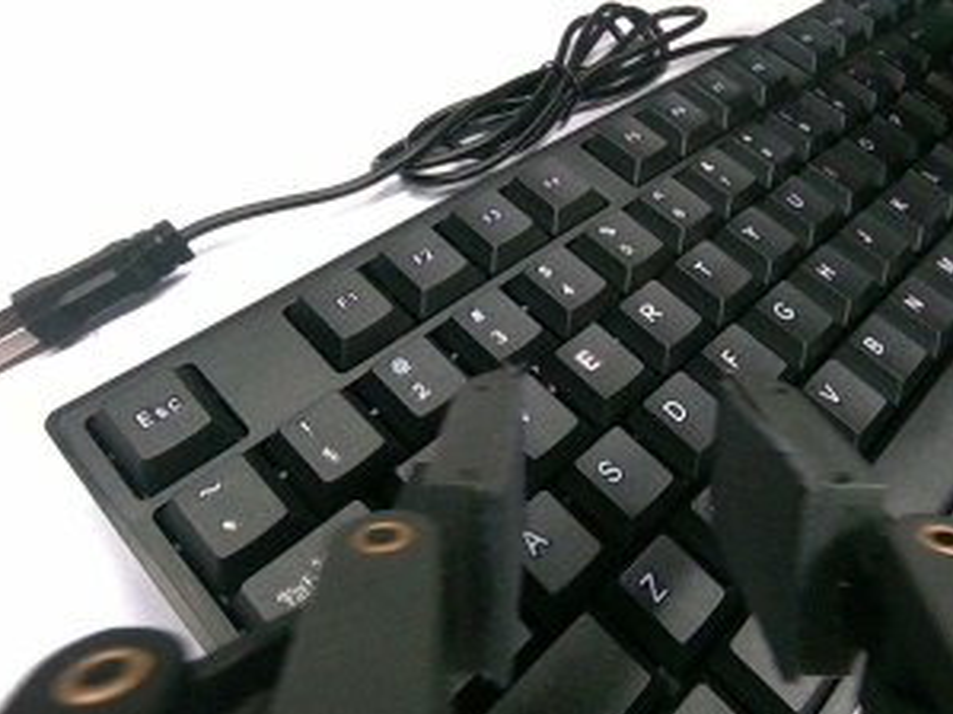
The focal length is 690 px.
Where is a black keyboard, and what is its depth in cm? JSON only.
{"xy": [858, 231], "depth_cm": 17.0}
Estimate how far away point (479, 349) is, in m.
0.13
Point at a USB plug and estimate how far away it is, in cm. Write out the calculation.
Pixel: (65, 301)
Edges: (61, 271), (88, 326)
Size in pixels = √((88 − 61)² + (326 − 271)²) = 61 px
True size ≈ 1.3 cm
Depth = focal length × true size ÷ size in pixels = 690 × 1.3 ÷ 61 = 14.7 cm
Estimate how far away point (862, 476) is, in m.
0.07
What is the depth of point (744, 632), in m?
0.11
